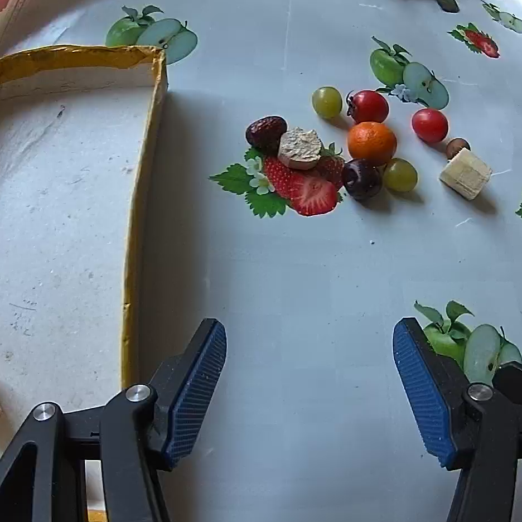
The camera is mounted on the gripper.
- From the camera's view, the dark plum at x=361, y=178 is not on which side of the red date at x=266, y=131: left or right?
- Left.
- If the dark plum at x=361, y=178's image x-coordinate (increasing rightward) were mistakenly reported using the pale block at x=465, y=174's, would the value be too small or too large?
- Too large.
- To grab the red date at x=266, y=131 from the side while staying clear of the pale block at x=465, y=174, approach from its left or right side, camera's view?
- Left.
